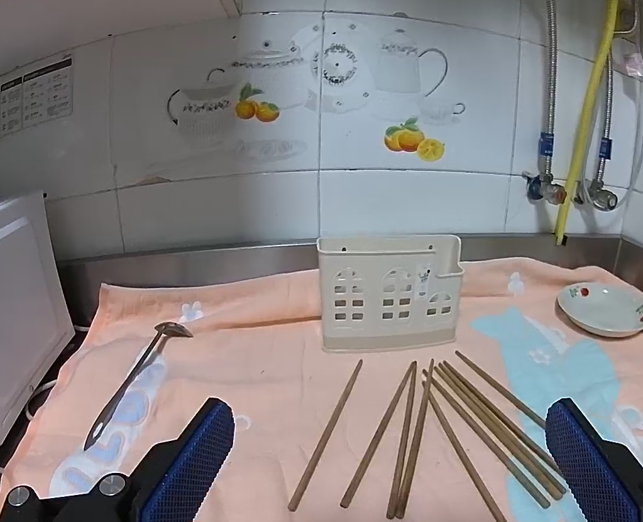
<question>Along the viewing direction, how far away is pixel (x=568, y=255)?
A: 36.5 centimeters B: 64.5 centimeters C: 20.6 centimeters D: 114.0 centimeters</question>
<answer>B</answer>
<question>Along the viewing direction, how far away is pixel (x=119, y=173)?
A: 96.6 centimeters B: 54.7 centimeters C: 170.7 centimeters D: 301.3 centimeters</question>
<answer>B</answer>
<question>Quick one: depth of pixel (x=71, y=240)?
A: 57.2 centimeters B: 93.5 centimeters</question>
<answer>A</answer>
